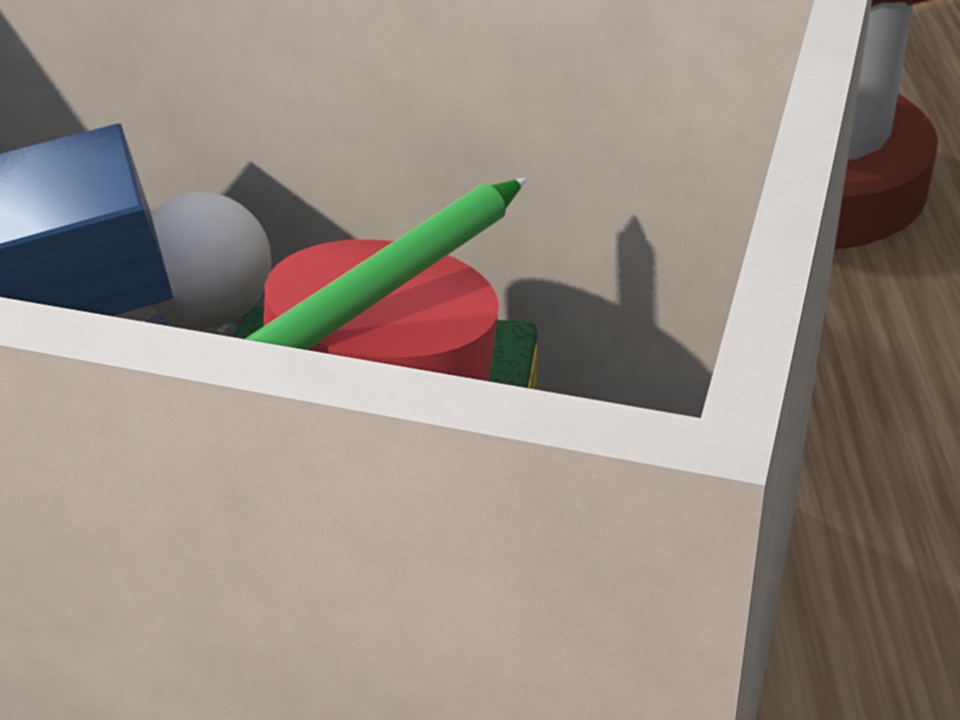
Operator: Point (219, 484) vs point (312, 3): is the first one nearer the camera?
Robot: Yes
Operator: Depth estimate for the ball at (210, 259), please.
Robot: 400 mm
Operator: Say the depth of point (742, 260).
Robot: 402 mm
